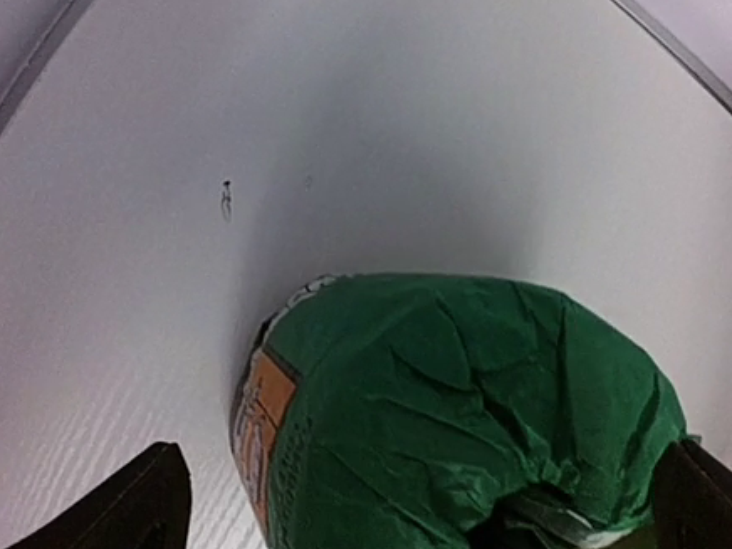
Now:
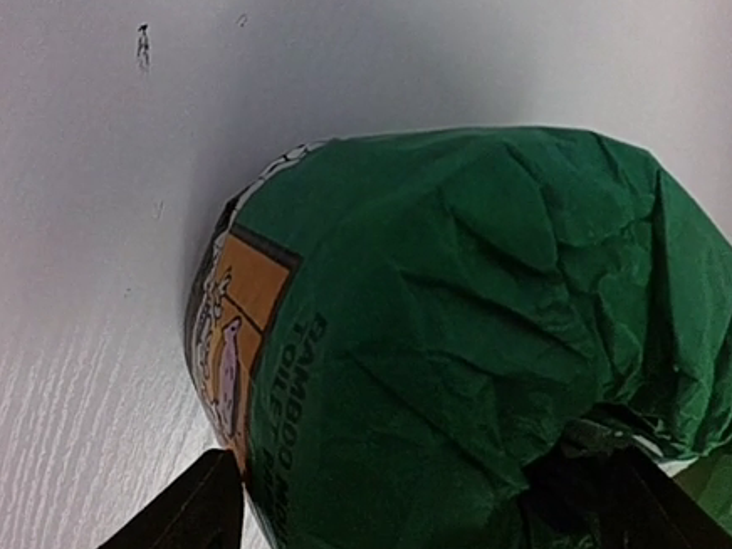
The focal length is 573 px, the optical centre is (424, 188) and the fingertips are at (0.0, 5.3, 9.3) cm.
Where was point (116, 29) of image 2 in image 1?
[205, 185]
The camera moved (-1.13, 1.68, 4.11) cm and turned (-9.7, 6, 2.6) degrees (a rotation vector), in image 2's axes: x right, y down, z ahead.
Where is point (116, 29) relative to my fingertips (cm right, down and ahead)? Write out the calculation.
Match in image 1: (205, 185)
Lens distortion: too large to triangulate
Estimated depth ≈ 15.4 cm
Right of the camera ≈ -9.4 cm
Down from the camera ≈ -4.9 cm
Offset = (right, down, depth) − fingertips = (-9.4, -4.9, 15.4) − (0.0, 5.3, 9.3) = (-9.4, -10.2, 6.1) cm
If I closed now, would that point be between the fingertips? no
